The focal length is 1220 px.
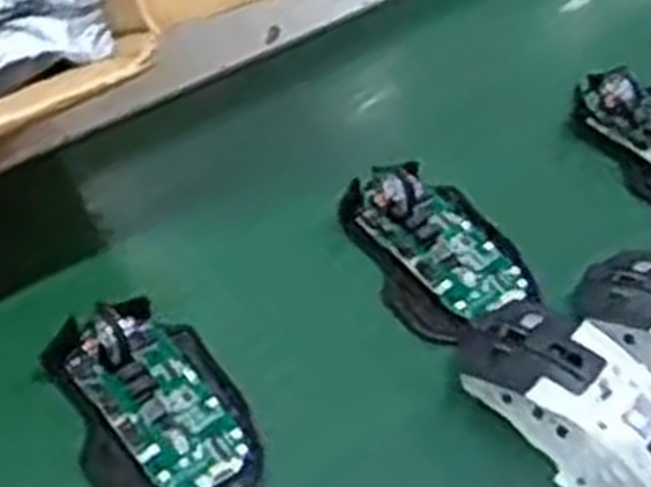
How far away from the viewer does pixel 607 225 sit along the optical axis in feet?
2.151

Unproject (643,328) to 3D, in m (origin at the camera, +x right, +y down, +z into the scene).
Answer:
(0.149, 0.040, 0.572)

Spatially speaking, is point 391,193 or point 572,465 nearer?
point 572,465

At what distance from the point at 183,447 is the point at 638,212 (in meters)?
0.279

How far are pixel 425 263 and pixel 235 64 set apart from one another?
17.2cm

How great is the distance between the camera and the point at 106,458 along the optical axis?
0.531m

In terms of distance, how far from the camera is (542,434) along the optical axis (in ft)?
1.788

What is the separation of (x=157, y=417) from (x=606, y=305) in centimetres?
21.9

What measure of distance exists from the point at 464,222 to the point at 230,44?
0.181 m

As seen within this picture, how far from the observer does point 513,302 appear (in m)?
0.584

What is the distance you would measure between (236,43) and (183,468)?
10.96 inches

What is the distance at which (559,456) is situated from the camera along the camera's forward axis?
1.777 ft

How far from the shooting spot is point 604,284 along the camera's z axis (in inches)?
23.39

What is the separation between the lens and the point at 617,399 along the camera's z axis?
1.760 ft

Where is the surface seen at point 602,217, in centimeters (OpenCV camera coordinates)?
(15.1, -1.4, 66.0)

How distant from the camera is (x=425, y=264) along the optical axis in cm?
60.6

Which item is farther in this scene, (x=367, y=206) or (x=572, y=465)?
(x=367, y=206)

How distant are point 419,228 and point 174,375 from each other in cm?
14.6

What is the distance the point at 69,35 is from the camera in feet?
1.717

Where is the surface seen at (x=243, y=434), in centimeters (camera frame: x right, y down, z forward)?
(-3.6, 8.3, 53.7)
